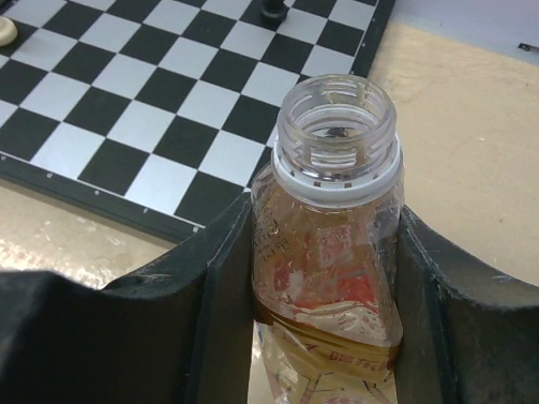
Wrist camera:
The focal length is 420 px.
Prompt: If air were blown at the chessboard at (130,103) from the photo's middle outward, which way would the chessboard at (130,103) be pushed, right or left?
Response: left

Prompt: For someone facing the lens head-on, which arm, right or left, could reach the chessboard at (130,103) without crossing their body?
Response: right

